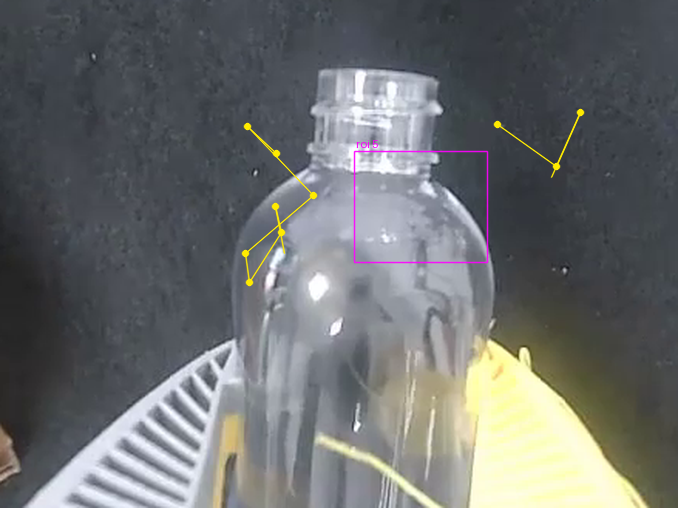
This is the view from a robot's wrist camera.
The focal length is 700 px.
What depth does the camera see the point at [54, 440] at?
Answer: about 16.0 cm
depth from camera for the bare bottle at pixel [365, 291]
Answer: about 10.3 cm
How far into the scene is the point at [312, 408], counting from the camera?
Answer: about 10.4 cm
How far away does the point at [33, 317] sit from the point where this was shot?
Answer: about 16.4 cm
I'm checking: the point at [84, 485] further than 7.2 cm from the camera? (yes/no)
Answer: yes
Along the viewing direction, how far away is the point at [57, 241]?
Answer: about 16.7 cm
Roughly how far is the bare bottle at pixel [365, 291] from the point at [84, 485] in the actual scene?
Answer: about 4.6 cm
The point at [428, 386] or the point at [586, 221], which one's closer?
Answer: the point at [428, 386]
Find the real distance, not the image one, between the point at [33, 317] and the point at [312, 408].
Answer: about 9.0 cm
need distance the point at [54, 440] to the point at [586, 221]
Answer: about 13.2 cm
